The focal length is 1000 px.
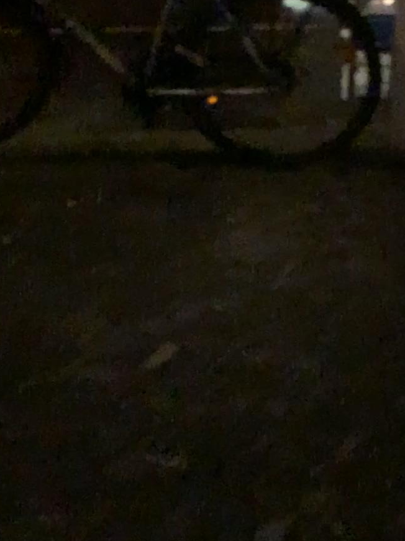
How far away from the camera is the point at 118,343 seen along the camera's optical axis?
2643 millimetres

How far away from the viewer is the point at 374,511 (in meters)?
2.09

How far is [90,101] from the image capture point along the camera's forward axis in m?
3.67

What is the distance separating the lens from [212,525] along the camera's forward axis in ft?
6.88

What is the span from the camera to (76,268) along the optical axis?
9.75 feet

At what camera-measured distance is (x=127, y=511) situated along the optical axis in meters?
2.14

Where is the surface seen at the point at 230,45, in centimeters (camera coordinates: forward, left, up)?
(336, -9, 76)

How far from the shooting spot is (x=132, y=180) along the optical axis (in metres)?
3.45

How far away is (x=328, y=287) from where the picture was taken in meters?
2.84

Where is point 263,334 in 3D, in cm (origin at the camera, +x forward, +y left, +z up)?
(266, -16, -17)

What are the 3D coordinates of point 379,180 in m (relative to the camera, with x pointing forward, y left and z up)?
(3.39, -0.61, 0.31)

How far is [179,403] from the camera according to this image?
242cm
